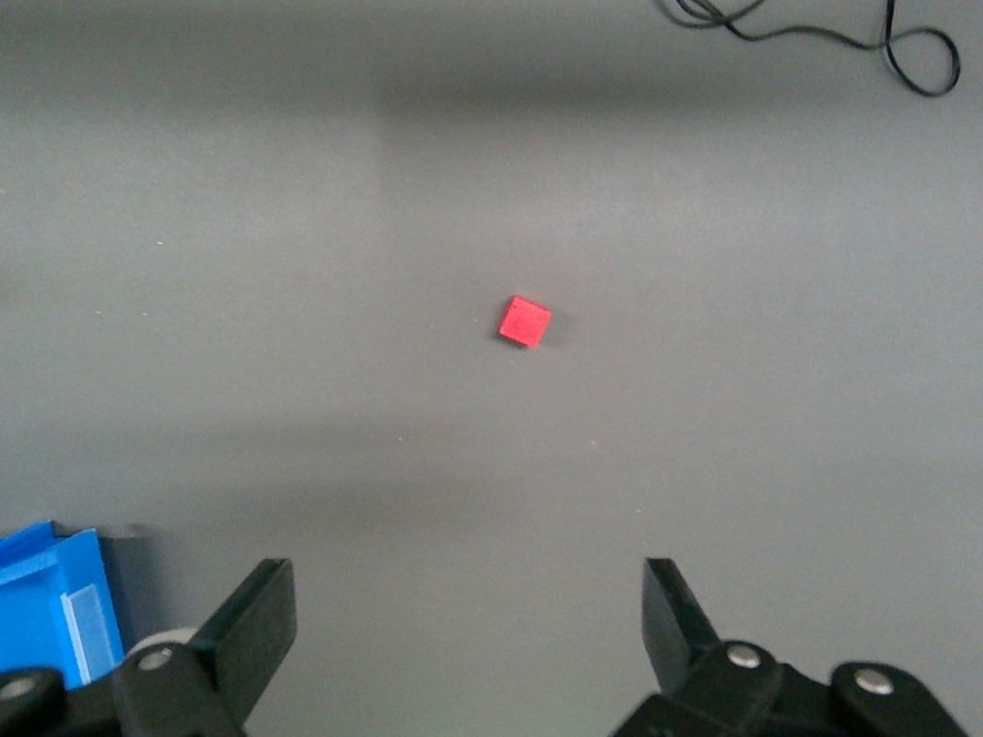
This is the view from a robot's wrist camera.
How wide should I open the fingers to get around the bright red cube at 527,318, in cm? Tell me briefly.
I'd estimate 3.8 centimetres.
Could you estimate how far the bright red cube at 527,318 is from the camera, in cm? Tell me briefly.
Maybe 54.0 centimetres.
